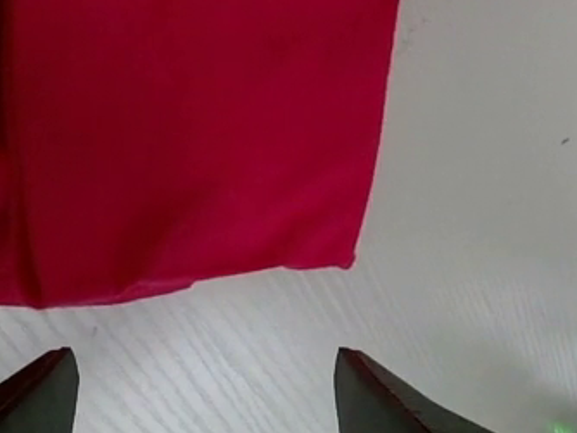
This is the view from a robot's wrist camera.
Query: What's the distance to the surface at 287,294 from the camera position? A rough figure will do. Reply in plain English.
Result: Roughly 23 cm.
Query: how far apart the surface at 332,76 and the surface at 116,251
A rough figure will do. Reply in plain English.
Result: It's about 8 cm.
Query: Tell me how far into the scene the surface at 332,76 sits, measured from the camera. A rough figure will do. Reply in plain English.
Result: It's about 20 cm away.
Query: Looking at this photo, is the surface at 308,75 or the surface at 87,18 farther from where the picture was taken? Reply in plain English.
Result: Farther: the surface at 308,75
Query: What's the camera's distance to the surface at 232,356? A rough figure will do. Reply in plain English.
Result: 22 cm from the camera.
Query: What is the distance between the camera and the surface at 116,251? A rough figure will do. Reply in plain English.
Result: 16 cm, roughly.
Query: how far apart the surface at 287,294 and the surface at 87,18
A rough figure will do. Reply in plain English.
Result: approx 12 cm
